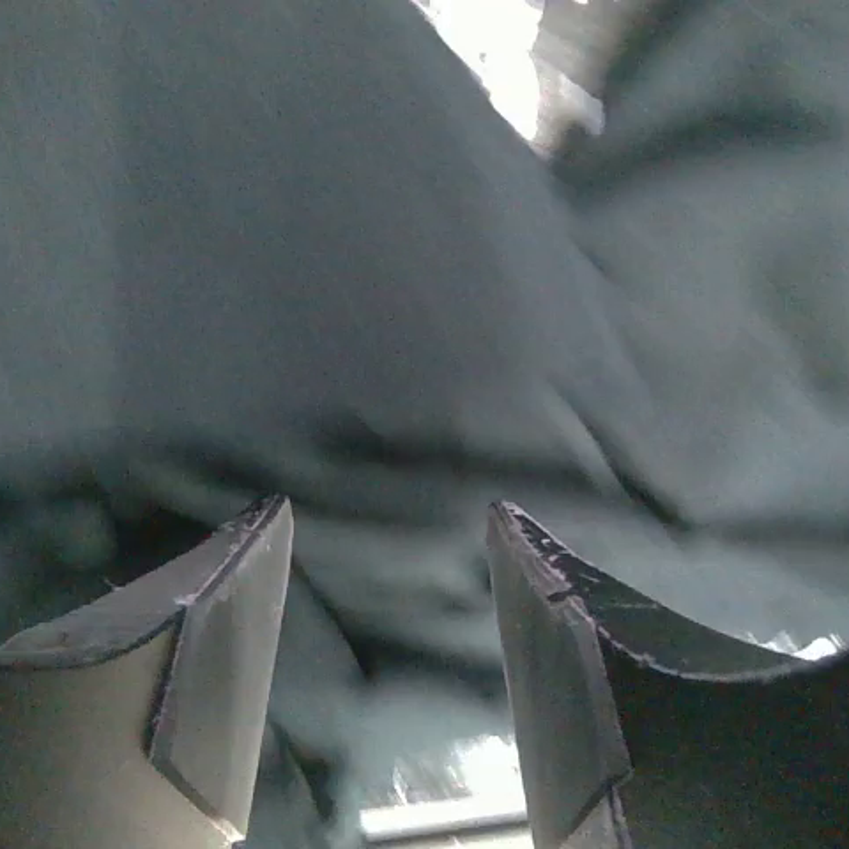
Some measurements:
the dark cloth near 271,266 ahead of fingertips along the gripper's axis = 6 cm
